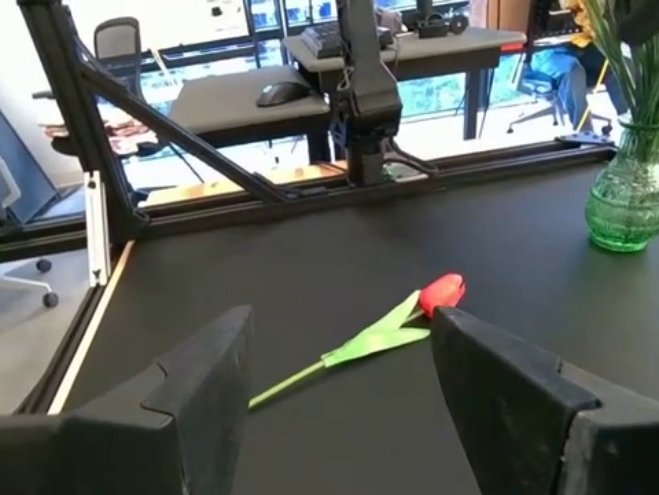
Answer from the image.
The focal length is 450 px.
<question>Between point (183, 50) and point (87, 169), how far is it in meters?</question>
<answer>2.607</answer>
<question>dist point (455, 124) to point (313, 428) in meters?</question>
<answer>3.069</answer>
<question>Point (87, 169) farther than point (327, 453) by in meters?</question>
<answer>0.258</answer>
